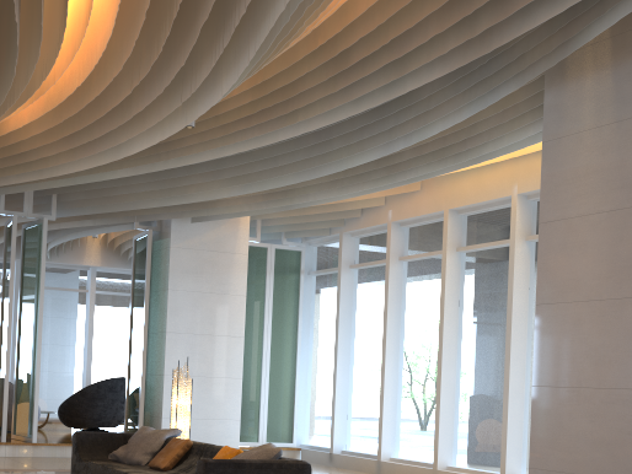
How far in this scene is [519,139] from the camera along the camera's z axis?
10180 millimetres

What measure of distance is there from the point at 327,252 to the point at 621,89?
9.67 m

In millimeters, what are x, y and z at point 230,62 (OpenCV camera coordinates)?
(-683, -1377, 8852)

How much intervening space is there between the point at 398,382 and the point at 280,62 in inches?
255

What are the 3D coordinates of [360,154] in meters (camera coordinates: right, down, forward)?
(0.46, -0.85, 11.51)

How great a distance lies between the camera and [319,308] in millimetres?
17337

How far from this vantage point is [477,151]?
10934 millimetres

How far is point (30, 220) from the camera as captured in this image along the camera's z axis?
16.6 m

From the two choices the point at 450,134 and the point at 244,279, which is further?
the point at 244,279

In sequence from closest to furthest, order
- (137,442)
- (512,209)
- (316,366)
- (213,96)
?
(213,96)
(137,442)
(512,209)
(316,366)

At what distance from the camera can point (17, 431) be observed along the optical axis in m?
15.7

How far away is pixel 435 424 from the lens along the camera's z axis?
1371 centimetres

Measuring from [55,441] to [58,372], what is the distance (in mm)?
7166

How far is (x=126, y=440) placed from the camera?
11251mm

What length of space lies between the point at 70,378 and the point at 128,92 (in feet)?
45.3

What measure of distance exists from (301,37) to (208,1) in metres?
1.33

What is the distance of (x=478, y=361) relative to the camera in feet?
44.1

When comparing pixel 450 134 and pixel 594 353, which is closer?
pixel 594 353

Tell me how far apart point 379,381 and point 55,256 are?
9446mm

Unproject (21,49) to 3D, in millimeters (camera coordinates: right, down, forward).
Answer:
(-2845, -1796, 10694)

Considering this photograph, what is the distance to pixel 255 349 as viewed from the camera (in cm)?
1693

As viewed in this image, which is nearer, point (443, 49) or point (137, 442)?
point (443, 49)

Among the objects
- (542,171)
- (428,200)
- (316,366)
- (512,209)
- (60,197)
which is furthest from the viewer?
(316,366)
